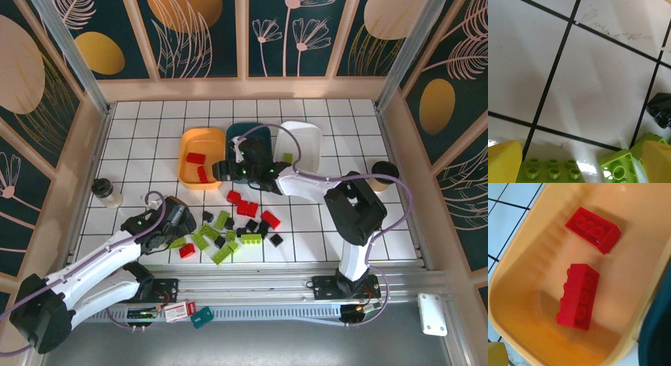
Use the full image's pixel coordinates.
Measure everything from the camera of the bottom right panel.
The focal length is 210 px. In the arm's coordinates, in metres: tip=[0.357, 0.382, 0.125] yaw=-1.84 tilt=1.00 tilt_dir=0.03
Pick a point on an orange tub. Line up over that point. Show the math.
Orange tub: at (525, 252)
Spot straight below the gripper: (650, 364)
Offset right in the image: about -0.114 m
Offset up in the image: about 0.121 m
Image right, in the arm's axes = (cos(yaw), sin(yaw)) = (cos(-1.84), sin(-1.84)) = (-0.266, -0.964)
Image up, in the arm's axes = (-sin(yaw), cos(yaw)) = (0.964, -0.266)
Move = offset right * image right + offset up * image up = -0.114 * (-0.266, -0.964) + 0.121 * (0.964, -0.266) = (0.147, 0.078) m
New position = tip + move = (0.357, 0.382) + (0.147, 0.078) = (0.504, 0.460) m
Distance to move = sqrt(0.147^2 + 0.078^2) = 0.166 m
Lined up already (within 0.02 m)? 0.166 >= 0.02, so no
